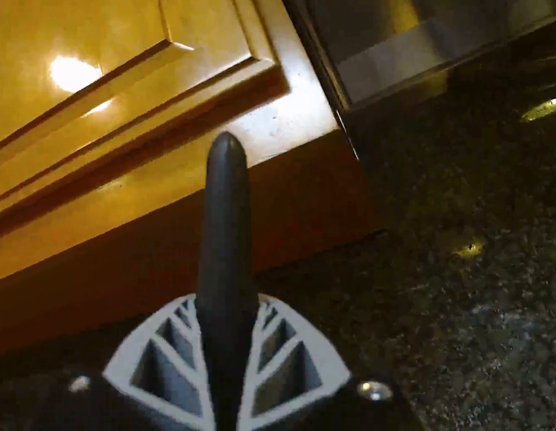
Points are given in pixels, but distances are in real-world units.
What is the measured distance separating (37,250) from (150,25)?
0.767 feet

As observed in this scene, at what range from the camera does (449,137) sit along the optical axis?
531 mm

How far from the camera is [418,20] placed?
1.620 feet

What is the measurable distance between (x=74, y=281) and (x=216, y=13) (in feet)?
1.014

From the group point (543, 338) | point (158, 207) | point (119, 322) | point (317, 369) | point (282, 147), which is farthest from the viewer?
point (119, 322)

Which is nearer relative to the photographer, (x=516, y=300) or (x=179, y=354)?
(x=179, y=354)

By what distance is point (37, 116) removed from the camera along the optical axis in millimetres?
378

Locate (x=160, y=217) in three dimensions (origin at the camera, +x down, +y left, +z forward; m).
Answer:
(0.003, 0.096, 0.330)

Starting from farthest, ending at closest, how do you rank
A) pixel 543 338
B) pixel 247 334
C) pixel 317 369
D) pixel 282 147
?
pixel 543 338 > pixel 282 147 > pixel 247 334 > pixel 317 369

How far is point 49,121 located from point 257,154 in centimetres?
22.5

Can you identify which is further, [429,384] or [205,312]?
[429,384]

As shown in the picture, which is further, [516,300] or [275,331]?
[516,300]

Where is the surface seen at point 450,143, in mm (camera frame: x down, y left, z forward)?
(-91, -221, 528)

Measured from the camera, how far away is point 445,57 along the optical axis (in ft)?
1.670

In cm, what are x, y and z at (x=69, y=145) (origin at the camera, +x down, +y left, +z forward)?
(-6.2, 18.8, 34.7)

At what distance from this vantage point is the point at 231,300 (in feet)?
0.356

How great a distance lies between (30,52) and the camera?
0.416 meters

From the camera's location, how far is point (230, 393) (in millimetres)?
100

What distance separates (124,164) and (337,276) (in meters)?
0.308

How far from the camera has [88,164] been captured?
33.6 cm

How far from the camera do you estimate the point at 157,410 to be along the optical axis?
0.073 metres

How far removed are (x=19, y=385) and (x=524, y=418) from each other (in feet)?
2.519

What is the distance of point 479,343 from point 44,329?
582 mm
